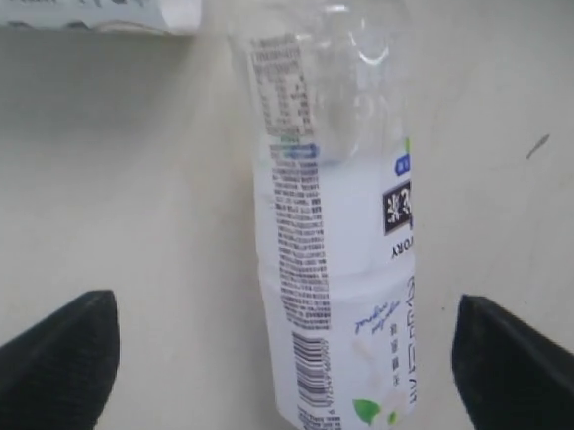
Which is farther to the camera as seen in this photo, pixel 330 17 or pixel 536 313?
pixel 536 313

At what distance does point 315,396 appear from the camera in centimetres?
19.2

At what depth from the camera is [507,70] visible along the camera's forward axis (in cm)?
21.0

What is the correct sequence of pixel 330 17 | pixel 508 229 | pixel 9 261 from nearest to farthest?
pixel 330 17, pixel 508 229, pixel 9 261

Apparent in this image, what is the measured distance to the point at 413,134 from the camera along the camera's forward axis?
22.0cm

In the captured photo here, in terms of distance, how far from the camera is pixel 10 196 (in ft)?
0.796

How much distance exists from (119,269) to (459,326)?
0.183 m

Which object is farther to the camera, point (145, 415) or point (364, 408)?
point (145, 415)

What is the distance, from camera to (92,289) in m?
0.254

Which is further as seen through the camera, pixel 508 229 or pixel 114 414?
pixel 114 414

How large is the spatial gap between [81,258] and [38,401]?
6.93 inches

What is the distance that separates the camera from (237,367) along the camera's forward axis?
0.262m

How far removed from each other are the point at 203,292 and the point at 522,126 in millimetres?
170

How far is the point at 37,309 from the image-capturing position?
0.260 m

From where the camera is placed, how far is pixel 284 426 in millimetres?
271

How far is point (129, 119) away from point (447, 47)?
147 millimetres

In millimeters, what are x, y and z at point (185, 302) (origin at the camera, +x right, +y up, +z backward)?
(-52, -45, -253)

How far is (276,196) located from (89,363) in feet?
0.289

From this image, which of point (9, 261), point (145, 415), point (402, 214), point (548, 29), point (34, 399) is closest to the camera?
point (34, 399)

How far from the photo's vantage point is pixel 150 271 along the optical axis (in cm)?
24.9

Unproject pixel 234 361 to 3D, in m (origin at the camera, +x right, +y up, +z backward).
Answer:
(-0.028, -0.077, -0.261)

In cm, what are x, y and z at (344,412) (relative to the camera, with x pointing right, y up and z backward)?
(2.2, -7.6, -19.2)

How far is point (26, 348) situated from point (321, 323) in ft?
0.364
